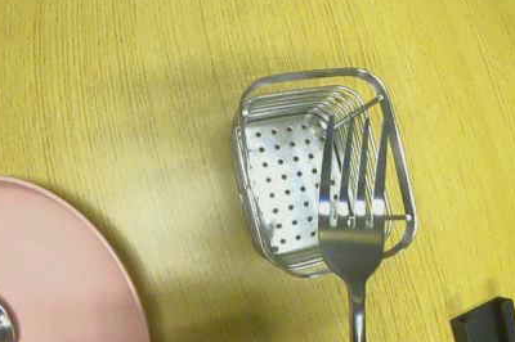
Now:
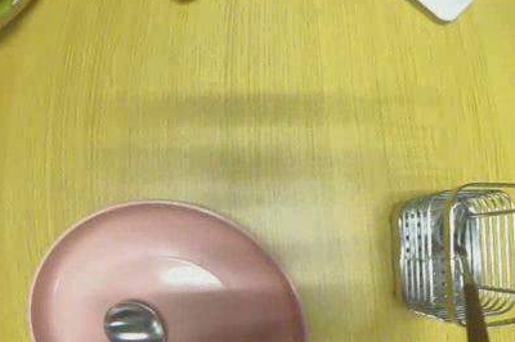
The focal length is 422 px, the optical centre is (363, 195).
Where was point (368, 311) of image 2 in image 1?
[225, 265]
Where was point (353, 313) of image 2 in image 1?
[206, 269]
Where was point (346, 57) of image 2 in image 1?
out of view
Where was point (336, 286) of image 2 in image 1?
[180, 240]
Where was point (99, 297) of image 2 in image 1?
out of view
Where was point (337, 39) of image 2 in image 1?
out of view
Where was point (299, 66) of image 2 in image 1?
[110, 3]
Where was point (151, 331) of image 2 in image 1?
out of view
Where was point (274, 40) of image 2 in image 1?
out of view
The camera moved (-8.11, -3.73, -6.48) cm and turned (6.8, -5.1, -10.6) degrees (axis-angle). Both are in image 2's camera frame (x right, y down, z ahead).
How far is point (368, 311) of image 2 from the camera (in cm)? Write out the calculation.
Match in image 1: (225, 265)
Lens distortion: too large to triangulate
Depth by eye ≈ 32.6 cm
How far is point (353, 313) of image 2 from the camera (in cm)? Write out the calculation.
Match in image 1: (206, 269)
Lens distortion: too large to triangulate
Depth by eye ≈ 32.1 cm
